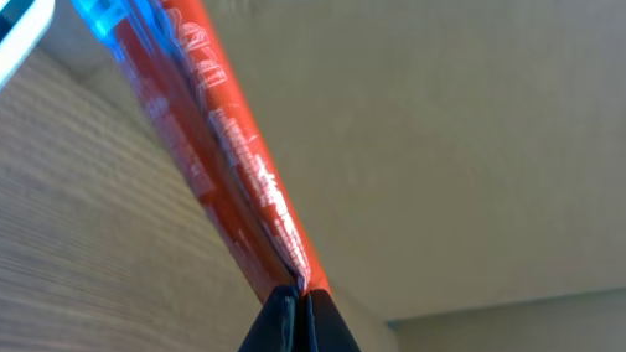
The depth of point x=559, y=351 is 66.6 centimetres.
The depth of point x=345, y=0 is 22.3 centimetres.
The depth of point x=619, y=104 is 29.7 centimetres.
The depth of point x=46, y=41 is 22.2 centimetres.
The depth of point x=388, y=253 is 49.3 centimetres.
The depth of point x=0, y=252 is 17.9 centimetres.
